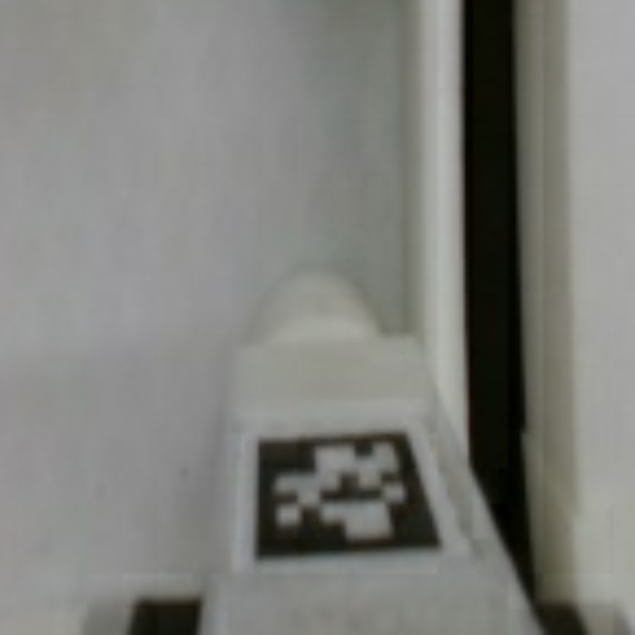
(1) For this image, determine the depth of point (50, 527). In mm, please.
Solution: 144 mm
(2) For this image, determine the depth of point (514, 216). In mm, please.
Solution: 133 mm
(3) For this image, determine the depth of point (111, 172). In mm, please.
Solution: 136 mm
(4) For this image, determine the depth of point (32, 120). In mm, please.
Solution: 135 mm
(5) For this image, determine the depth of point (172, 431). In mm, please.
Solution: 142 mm
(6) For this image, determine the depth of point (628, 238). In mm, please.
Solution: 109 mm
